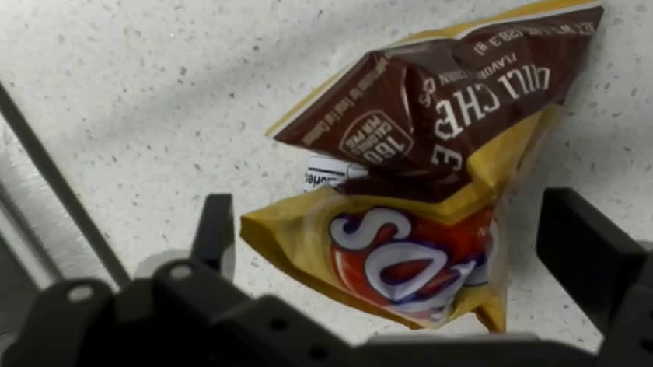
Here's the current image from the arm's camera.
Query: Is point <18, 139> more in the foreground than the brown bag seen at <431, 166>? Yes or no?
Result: No
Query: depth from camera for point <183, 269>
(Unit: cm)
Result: 11.5cm
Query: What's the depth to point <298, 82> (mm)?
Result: 214mm
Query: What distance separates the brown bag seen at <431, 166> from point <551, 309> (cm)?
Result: 11.9cm
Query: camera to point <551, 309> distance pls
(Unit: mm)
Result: 249mm
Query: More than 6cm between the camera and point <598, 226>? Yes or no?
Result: Yes
